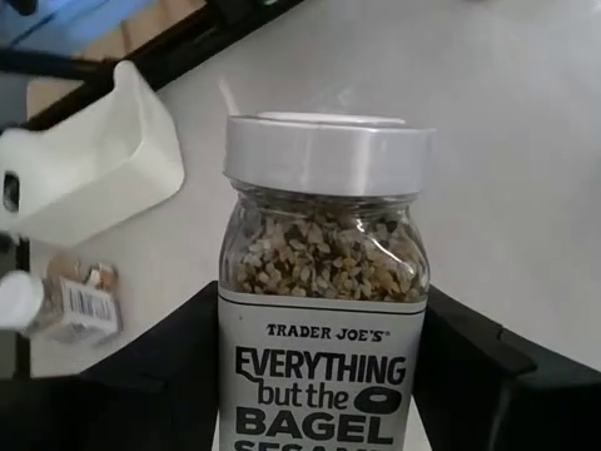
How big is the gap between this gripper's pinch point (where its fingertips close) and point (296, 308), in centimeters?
3.1

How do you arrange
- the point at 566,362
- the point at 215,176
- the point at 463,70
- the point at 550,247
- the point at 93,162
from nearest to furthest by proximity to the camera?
the point at 566,362
the point at 550,247
the point at 463,70
the point at 215,176
the point at 93,162

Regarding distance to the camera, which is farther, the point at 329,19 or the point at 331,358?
the point at 329,19

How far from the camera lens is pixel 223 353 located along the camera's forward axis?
0.08m

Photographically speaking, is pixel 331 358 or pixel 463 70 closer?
pixel 331 358

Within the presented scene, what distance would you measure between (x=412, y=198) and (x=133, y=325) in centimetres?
38.1

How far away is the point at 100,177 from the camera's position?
37.5 cm

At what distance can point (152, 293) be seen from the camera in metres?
0.40

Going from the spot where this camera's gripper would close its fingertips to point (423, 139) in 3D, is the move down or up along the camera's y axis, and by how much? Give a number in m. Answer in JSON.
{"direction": "up", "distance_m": 0.035}

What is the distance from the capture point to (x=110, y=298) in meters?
0.39

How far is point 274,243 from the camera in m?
0.08

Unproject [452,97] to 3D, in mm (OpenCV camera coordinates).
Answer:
(136, -115, 375)

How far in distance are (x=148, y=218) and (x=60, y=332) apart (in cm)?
14.8

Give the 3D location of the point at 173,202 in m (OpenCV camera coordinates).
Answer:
(-0.139, -0.025, 0.439)

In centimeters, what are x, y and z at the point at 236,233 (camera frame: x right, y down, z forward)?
(-1.3, 0.2, 8.4)

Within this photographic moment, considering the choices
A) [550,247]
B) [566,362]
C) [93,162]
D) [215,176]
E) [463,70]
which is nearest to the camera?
[566,362]

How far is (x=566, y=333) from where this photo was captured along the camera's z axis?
0.28m

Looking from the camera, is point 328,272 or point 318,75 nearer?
point 328,272

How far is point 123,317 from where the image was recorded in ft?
1.32

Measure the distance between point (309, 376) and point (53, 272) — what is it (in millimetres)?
373

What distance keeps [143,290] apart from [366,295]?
0.38 meters

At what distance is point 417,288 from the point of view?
81mm

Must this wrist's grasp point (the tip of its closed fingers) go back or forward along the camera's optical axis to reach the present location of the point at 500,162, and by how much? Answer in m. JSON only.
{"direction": "forward", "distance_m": 0.229}

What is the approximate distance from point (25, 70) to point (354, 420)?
527mm

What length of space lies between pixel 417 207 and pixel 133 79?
0.32 metres

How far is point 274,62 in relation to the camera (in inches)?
18.44

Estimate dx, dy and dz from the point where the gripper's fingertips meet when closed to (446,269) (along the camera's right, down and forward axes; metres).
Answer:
(0.108, 0.015, 0.210)
